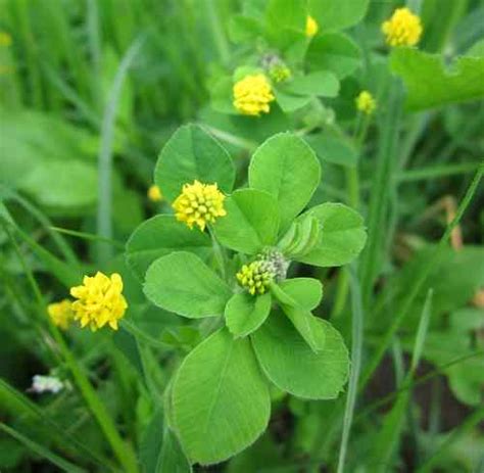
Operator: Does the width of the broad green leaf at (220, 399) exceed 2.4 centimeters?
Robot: No
